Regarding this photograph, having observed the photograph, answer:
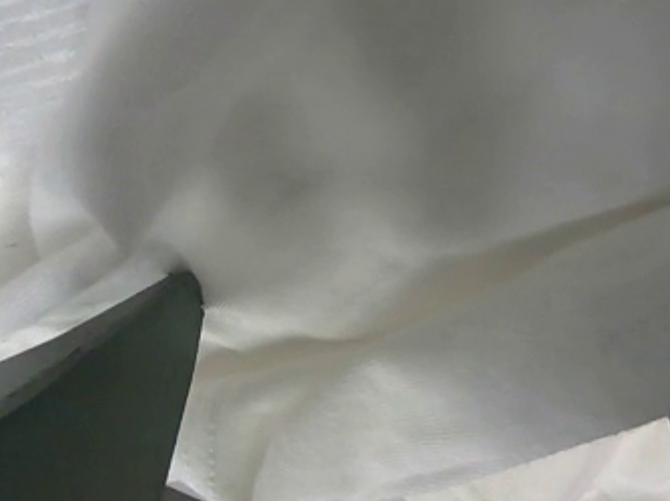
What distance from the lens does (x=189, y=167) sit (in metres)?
0.122

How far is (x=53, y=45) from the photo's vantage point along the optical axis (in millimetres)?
106

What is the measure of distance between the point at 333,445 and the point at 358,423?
13 millimetres

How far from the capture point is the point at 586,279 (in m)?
0.115

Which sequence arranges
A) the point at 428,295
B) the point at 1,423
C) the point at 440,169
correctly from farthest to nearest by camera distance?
the point at 428,295 > the point at 440,169 > the point at 1,423

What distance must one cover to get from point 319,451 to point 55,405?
8.2cm

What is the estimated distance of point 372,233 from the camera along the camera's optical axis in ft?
0.408

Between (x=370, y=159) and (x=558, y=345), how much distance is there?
1.65 inches

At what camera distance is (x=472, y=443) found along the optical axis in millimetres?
144

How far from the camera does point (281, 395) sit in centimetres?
16.4

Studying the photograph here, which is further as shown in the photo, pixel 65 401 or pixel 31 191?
pixel 31 191

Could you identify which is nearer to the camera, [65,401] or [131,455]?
[65,401]

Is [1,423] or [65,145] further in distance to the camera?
[65,145]

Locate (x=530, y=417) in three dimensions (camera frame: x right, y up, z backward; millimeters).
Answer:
(33, -28, -132)

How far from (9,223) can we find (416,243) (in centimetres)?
7.3

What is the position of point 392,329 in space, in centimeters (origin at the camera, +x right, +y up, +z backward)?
(1.0, -1.4, -14.1)

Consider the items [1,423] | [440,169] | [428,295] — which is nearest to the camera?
[1,423]

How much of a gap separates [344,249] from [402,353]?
0.074 feet

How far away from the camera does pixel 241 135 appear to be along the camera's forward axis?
11.6 cm

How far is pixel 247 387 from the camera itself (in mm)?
168

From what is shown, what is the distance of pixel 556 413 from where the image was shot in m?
0.129

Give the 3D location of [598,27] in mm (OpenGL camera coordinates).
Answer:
(32, 27, -91)

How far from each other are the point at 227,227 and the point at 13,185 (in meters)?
0.036
